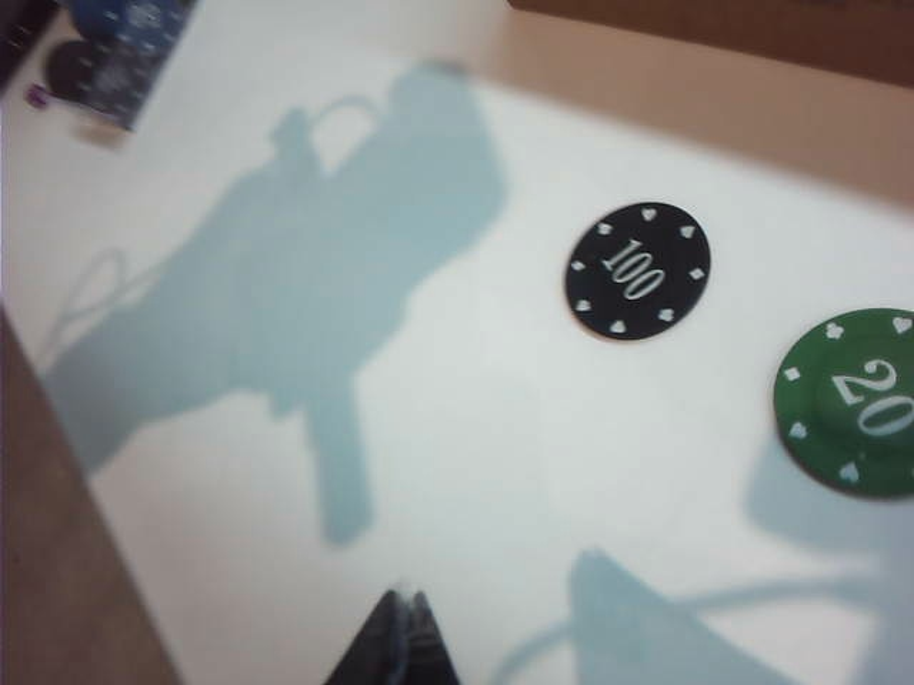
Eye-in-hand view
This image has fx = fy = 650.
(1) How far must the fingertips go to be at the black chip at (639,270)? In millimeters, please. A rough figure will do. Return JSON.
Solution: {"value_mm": 109}
